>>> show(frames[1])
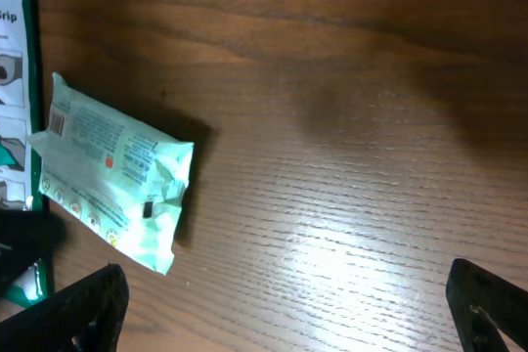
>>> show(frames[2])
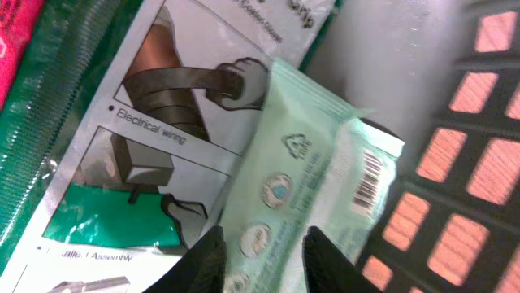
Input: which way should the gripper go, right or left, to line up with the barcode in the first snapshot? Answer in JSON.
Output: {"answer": "left"}
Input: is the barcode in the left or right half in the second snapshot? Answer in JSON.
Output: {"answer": "right"}
